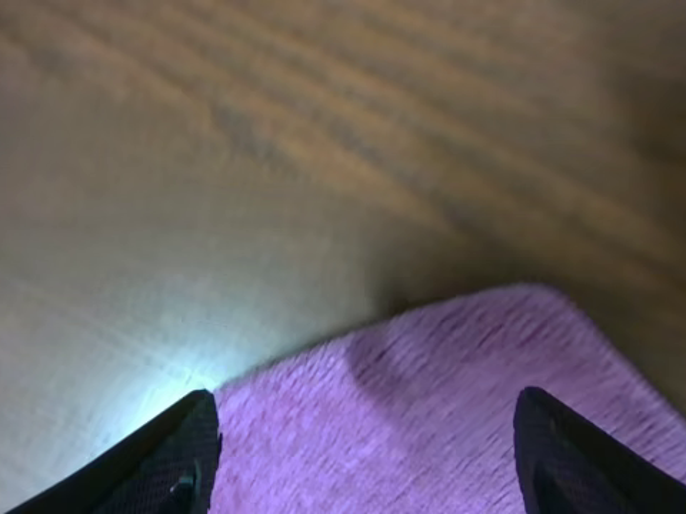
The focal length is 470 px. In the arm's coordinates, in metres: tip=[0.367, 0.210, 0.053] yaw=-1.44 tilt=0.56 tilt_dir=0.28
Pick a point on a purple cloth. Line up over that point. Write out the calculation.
Purple cloth: pixel (369, 427)
Where the gripper would land: (377, 382)
Offset right in the picture ≈ -0.003 m
Offset up in the picture ≈ -0.015 m
Picture right, in the arm's axes = (cos(yaw), sin(yaw)) = (cos(-1.44), sin(-1.44)) = (0.130, -0.991)
Picture up, in the arm's axes = (-sin(yaw), cos(yaw)) = (0.991, 0.130)
Move = offset right × picture right + offset up × picture up = -0.003 × (0.130, -0.991) + (-0.015) × (0.991, 0.130) = (-0.015, 0.001) m
Goal = tip + move = (0.367, 0.210) + (-0.015, 0.001) = (0.352, 0.211) m
Distance to move = √((-0.015)² + 0.001²) = 0.015 m
Lined up to begin with (within 0.02 m)? 0.015 < 0.02, so yes
